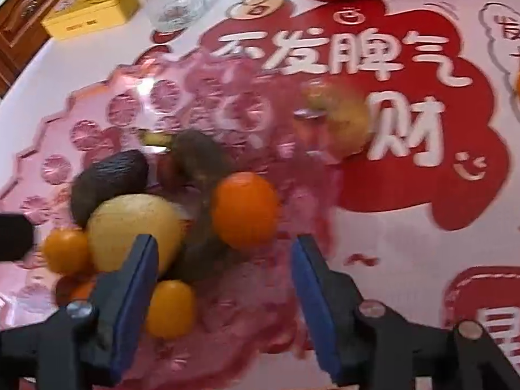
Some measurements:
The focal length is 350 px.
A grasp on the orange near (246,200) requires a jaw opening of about 4.0 cm.
